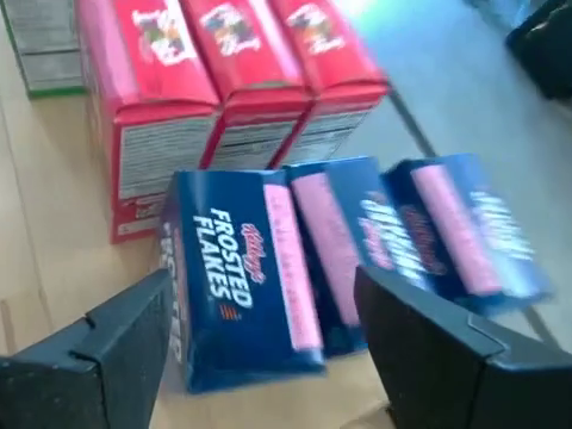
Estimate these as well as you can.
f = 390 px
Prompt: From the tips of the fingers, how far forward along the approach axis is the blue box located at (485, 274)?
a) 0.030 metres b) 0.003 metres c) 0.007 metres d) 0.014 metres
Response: a) 0.030 metres

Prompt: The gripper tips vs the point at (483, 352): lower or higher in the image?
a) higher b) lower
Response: a) higher

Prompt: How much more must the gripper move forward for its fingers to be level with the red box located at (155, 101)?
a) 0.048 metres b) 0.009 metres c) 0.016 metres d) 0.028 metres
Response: a) 0.048 metres

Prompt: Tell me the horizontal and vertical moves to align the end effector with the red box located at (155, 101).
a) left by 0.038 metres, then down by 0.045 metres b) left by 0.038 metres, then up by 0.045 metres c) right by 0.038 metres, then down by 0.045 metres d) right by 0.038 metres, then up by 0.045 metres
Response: b) left by 0.038 metres, then up by 0.045 metres

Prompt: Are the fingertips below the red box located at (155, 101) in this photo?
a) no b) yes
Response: b) yes

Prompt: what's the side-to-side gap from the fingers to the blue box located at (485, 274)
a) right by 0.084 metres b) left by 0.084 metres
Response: a) right by 0.084 metres

